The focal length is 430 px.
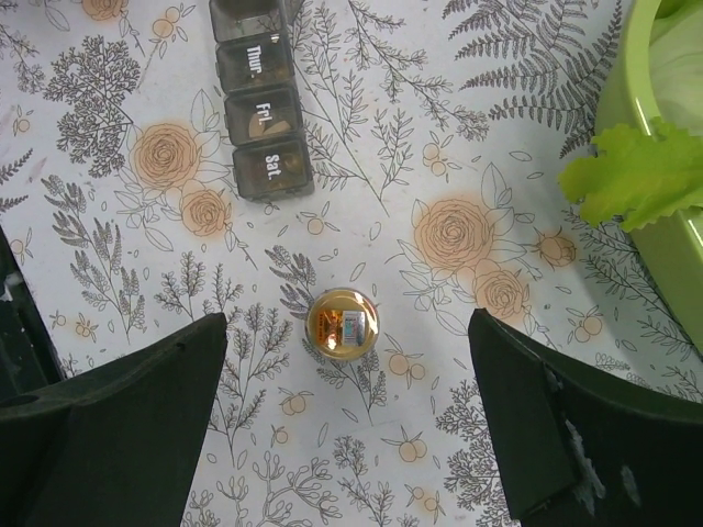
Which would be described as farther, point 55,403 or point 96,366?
point 96,366

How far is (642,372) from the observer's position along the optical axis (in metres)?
0.228

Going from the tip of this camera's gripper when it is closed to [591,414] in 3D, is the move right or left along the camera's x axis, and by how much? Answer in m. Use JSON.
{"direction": "right", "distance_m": 0.043}

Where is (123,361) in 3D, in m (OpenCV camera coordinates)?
(-0.053, 0.022, 0.099)

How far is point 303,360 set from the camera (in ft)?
0.785

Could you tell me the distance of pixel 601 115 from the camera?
204mm

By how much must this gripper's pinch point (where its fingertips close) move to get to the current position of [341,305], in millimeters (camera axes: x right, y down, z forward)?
(-4, 0, 77)

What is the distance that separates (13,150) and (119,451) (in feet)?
0.846

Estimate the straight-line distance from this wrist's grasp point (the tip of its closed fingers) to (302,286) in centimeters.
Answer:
9.6

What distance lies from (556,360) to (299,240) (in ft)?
0.548

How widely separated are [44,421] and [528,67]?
266mm

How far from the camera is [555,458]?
3.44 inches

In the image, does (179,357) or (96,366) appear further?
(96,366)

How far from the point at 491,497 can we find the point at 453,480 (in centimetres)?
2.2

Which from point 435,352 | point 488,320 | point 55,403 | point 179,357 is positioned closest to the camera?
point 55,403

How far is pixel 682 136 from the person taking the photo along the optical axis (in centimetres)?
15.0

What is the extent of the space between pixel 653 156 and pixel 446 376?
140 mm

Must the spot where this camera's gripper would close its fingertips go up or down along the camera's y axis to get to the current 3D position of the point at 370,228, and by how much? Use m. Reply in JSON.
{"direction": "up", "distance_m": 0.041}

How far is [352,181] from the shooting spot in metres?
0.243

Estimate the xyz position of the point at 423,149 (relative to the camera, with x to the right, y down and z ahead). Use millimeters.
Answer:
(40, -66, 241)

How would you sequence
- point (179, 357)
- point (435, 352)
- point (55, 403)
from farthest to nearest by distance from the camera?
point (435, 352), point (179, 357), point (55, 403)

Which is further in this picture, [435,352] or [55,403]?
[435,352]

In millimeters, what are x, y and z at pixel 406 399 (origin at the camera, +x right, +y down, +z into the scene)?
(30, 71, 235)

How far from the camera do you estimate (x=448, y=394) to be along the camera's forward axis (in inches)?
9.21

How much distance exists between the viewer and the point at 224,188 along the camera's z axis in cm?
24.7

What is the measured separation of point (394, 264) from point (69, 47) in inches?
9.21

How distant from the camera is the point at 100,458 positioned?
7.5 centimetres
